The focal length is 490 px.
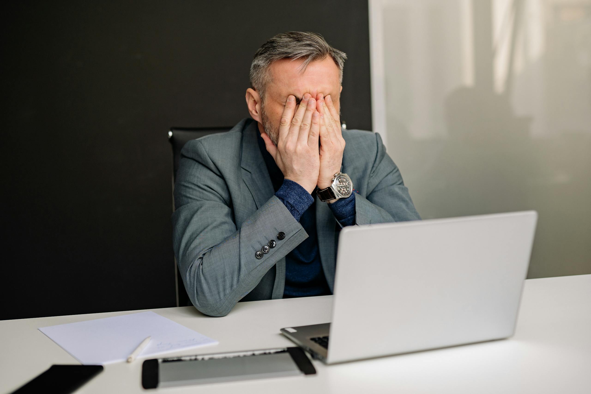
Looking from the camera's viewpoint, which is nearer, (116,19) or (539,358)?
(539,358)

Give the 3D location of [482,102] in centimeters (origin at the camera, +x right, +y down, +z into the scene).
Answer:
(105, -53, 273)

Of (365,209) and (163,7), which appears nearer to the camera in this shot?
(365,209)

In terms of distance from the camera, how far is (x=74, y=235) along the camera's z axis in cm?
241

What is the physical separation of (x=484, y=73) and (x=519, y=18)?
362mm

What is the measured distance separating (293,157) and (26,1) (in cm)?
182

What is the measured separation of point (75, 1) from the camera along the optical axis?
7.80ft

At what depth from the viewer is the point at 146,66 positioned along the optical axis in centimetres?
245

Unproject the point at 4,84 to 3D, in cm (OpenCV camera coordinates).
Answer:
(-139, -54, 232)

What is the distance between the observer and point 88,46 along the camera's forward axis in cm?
239

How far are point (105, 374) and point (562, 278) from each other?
112 cm

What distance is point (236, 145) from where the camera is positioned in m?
1.49

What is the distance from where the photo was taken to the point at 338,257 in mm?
647

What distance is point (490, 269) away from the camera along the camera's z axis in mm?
727

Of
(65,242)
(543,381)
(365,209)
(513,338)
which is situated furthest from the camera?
(65,242)

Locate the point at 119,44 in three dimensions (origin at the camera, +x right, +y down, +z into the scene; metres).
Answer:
(-0.88, -0.76, 2.42)

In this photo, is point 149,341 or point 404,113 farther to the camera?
point 404,113

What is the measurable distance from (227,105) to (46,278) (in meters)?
1.25

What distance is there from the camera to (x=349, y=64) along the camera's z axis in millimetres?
2672

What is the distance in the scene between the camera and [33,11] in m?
2.34

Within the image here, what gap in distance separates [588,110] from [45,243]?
297 centimetres

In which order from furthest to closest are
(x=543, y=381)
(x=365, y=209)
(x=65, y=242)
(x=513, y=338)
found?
(x=65, y=242) > (x=365, y=209) > (x=513, y=338) > (x=543, y=381)

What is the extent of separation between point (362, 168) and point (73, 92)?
160 cm
